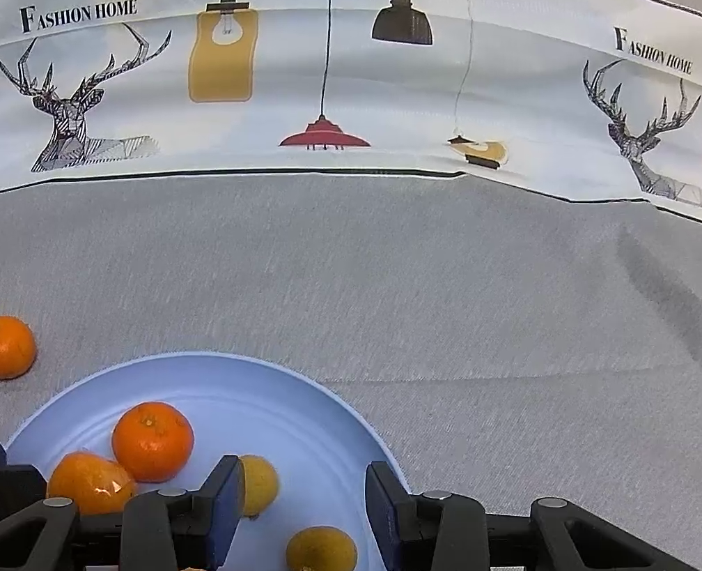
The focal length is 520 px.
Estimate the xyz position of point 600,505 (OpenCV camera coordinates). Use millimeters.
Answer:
(138, 113, 241)

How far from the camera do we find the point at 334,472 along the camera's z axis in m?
0.24

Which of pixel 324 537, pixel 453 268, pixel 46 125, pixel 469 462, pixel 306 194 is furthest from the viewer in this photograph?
pixel 46 125

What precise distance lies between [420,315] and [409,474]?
0.11 meters

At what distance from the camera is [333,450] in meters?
0.24

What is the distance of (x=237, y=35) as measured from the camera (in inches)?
18.10

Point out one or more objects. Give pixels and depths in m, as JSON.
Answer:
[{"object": "desk", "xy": [450, 299], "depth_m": 0.340}]

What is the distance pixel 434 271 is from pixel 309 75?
0.25 meters

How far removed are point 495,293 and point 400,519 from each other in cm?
26.9

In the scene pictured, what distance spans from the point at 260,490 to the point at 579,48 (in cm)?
52.6

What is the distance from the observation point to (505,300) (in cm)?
34.5

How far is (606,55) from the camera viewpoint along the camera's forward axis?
488mm

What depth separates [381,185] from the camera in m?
0.42

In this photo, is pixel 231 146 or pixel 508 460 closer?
pixel 508 460

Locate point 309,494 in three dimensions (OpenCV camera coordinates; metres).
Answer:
(-0.018, 0.096, 0.227)

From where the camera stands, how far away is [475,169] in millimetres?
449

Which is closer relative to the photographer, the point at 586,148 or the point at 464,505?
the point at 464,505

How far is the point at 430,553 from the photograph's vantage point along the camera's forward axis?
0.305 feet
